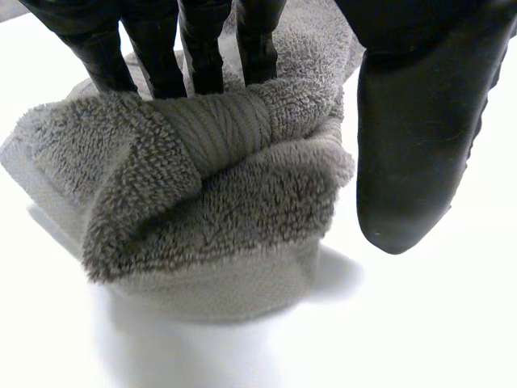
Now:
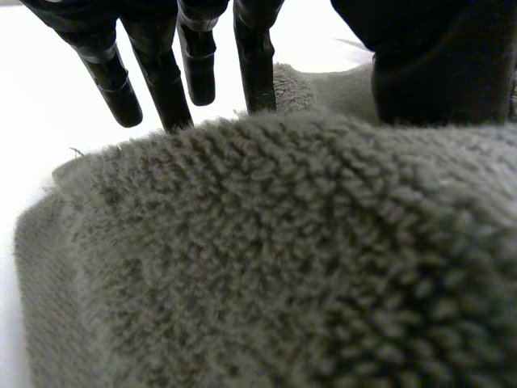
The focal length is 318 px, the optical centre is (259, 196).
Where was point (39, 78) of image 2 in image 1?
out of view
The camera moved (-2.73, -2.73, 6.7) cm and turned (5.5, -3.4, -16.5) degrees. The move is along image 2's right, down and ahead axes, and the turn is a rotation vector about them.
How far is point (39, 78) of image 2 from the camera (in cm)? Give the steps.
Same point in image 1: out of view, so can't triangulate
Estimated depth ≈ 34.8 cm
